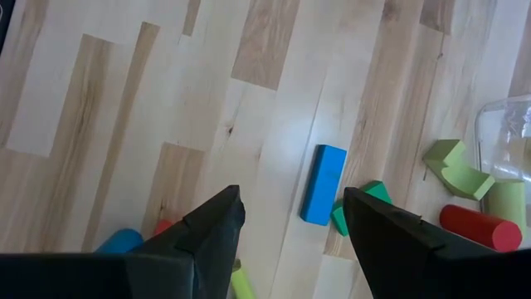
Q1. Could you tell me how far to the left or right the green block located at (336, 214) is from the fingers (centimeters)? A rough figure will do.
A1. 5 cm right, approximately.

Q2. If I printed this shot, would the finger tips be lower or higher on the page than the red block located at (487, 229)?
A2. In the shot, the finger tips appear higher than the red block located at (487, 229).

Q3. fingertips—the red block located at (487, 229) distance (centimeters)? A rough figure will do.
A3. Distance is 24 cm.

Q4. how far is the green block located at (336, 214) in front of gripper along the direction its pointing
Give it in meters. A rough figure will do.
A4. Still 0.12 m.

